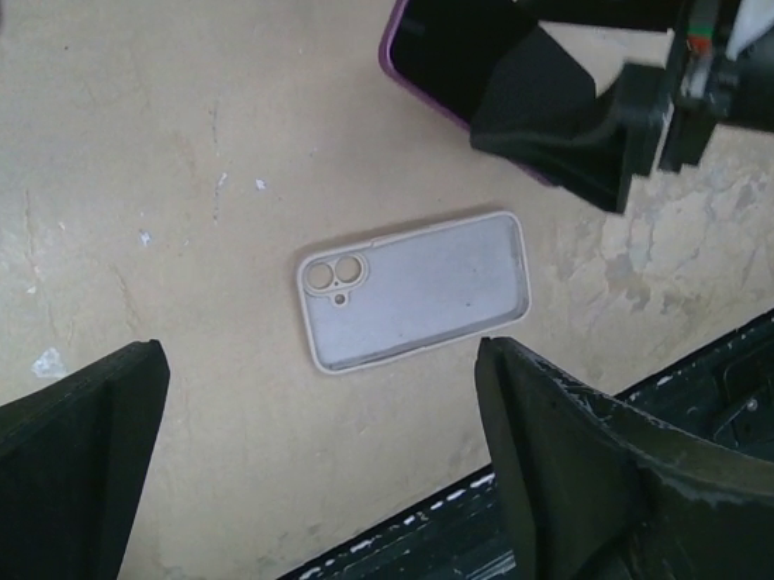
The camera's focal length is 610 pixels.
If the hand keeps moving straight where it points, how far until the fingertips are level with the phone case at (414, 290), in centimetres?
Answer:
15.7cm
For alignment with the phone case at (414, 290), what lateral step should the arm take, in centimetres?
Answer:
4.5cm to the right
